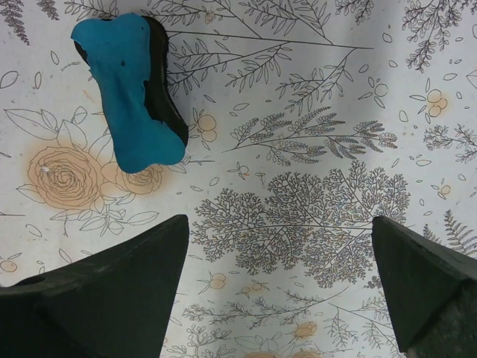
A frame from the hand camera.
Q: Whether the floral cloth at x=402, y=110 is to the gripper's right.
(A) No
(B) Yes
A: B
